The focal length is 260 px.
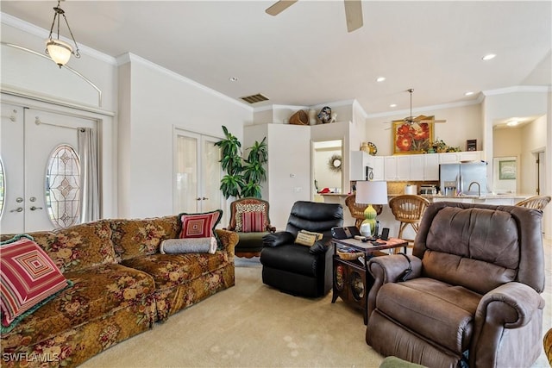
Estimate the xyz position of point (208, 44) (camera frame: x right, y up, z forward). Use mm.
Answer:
(-908, 1874, 3463)

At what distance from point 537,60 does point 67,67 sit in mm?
6793

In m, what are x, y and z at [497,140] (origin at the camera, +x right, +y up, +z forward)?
(5.75, 1.12, 6.71)

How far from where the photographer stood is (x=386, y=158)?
679 cm

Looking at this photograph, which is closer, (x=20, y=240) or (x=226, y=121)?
(x=20, y=240)

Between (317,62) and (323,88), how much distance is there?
114 centimetres

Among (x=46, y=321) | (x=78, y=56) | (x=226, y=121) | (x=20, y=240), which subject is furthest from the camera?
(x=226, y=121)

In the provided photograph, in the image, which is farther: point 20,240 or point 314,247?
point 314,247

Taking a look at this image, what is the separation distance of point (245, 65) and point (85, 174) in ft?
9.25

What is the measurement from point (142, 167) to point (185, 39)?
6.27ft

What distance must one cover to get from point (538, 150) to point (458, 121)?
1603mm

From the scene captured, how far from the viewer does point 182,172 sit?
470 centimetres

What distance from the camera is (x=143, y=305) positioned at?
2.14m

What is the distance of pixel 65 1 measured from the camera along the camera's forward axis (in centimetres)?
261

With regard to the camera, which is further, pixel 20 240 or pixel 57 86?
pixel 57 86

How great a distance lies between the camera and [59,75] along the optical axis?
3.24 metres

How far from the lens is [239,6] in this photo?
2.70 m

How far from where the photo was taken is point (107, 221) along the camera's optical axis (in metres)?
2.63

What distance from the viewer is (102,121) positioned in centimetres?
373

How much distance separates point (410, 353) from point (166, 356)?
1639 millimetres

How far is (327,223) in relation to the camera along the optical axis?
314cm

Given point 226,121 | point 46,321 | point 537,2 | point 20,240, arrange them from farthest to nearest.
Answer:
1. point 226,121
2. point 537,2
3. point 20,240
4. point 46,321

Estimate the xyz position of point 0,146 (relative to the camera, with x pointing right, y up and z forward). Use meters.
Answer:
(-3.06, 0.42, 2.87)
